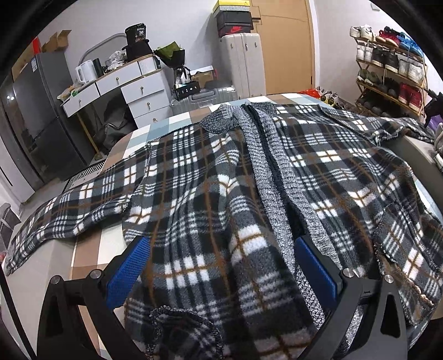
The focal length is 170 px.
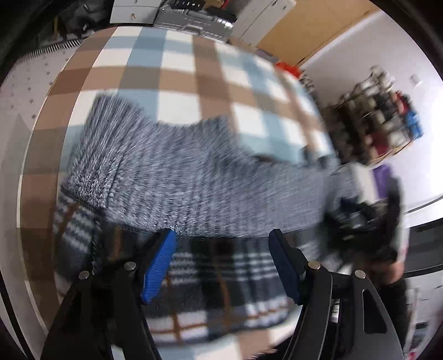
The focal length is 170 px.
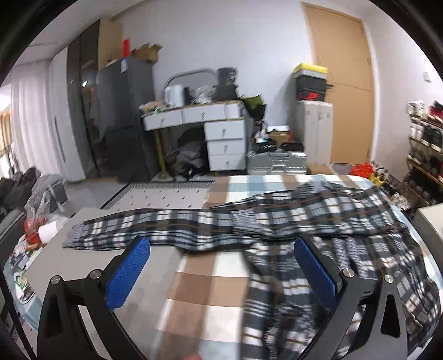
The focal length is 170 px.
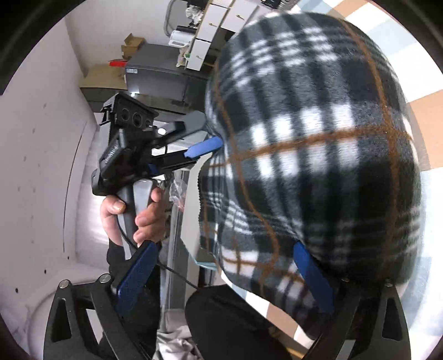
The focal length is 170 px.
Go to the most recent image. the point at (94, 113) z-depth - 85 in
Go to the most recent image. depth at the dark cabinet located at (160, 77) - 58 in
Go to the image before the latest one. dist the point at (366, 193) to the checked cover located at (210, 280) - 20 in
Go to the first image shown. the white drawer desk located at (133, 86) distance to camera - 39 in
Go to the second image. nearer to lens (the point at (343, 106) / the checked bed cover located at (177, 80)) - the checked bed cover located at (177, 80)
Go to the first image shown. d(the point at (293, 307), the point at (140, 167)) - 12 in
